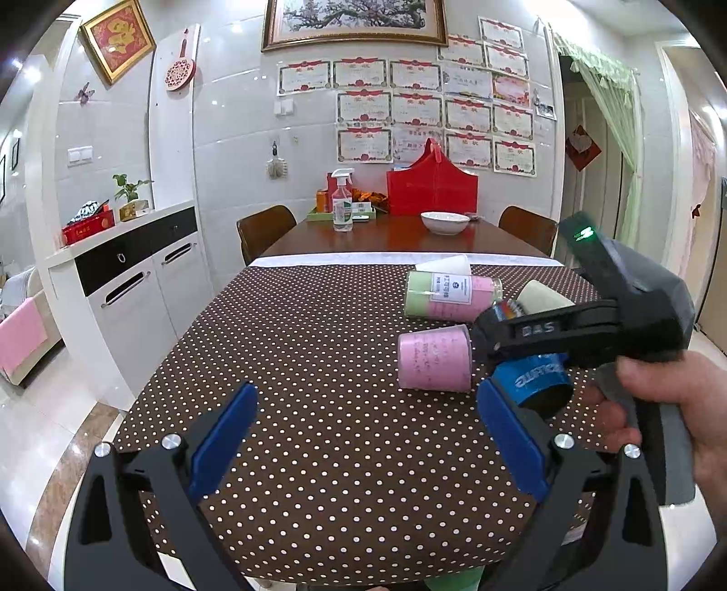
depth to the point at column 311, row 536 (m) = 0.14
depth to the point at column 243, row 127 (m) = 1.17
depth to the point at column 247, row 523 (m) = 0.14
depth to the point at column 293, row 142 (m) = 1.22
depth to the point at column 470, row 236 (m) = 0.86
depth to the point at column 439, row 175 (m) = 1.11
